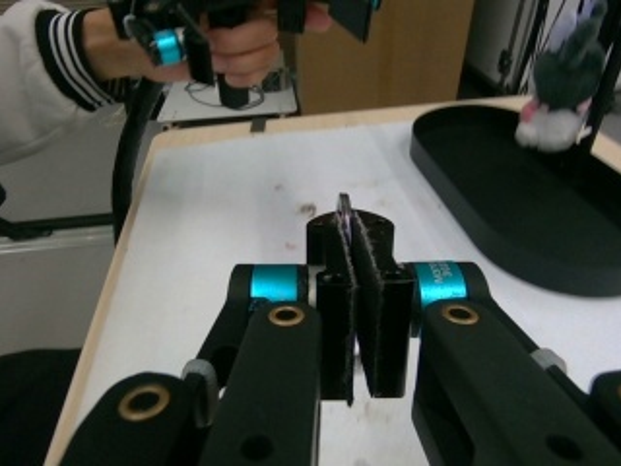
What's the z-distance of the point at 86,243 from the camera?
141.6 cm
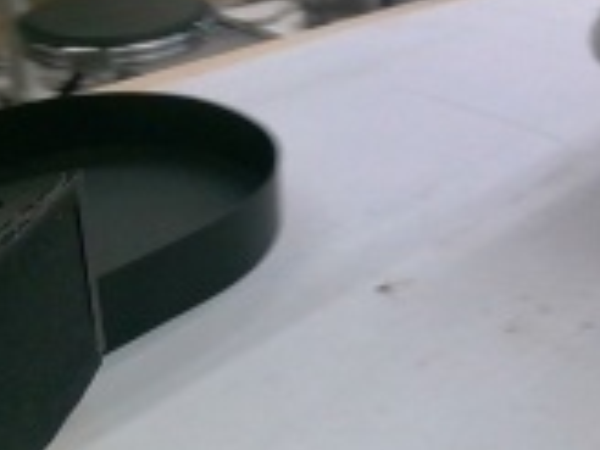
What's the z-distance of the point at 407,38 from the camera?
56.7 cm
